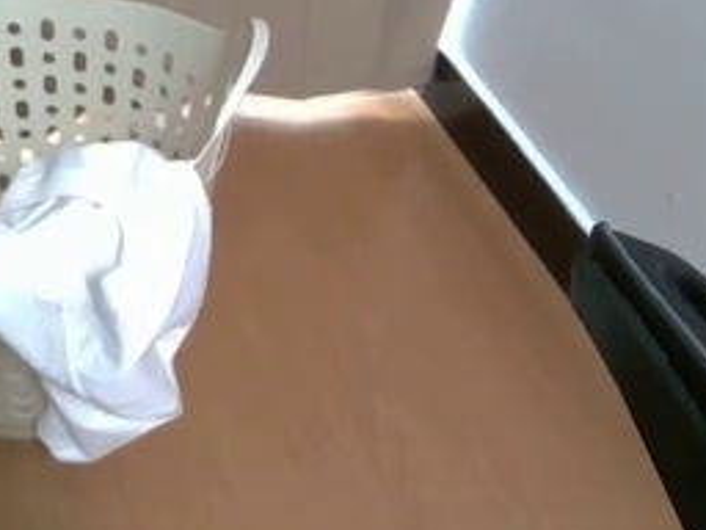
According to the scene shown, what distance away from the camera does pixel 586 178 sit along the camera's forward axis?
118.0 cm

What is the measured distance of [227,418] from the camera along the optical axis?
0.956 metres

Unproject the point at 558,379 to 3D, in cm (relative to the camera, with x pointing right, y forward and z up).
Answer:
(23.2, 109.8, -13.4)

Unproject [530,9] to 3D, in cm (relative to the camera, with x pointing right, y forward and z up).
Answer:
(21.9, 121.2, 32.5)

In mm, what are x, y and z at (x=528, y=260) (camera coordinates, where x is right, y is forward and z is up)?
(223, 1242, 4)

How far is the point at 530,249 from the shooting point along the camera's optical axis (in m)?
1.266

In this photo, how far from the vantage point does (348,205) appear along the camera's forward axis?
49.35 inches

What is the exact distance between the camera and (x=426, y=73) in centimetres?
141.5

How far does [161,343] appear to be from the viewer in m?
0.623

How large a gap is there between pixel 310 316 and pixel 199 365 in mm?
160

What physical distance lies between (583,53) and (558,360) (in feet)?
1.205

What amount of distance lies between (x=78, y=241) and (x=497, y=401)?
1.907 feet

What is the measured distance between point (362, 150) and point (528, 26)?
28.1 centimetres

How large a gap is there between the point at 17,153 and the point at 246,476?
46.0 cm

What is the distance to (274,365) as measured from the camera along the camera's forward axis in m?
1.024

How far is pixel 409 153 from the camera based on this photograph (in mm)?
1370

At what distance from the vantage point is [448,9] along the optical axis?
4.386 ft

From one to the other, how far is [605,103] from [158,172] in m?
0.638
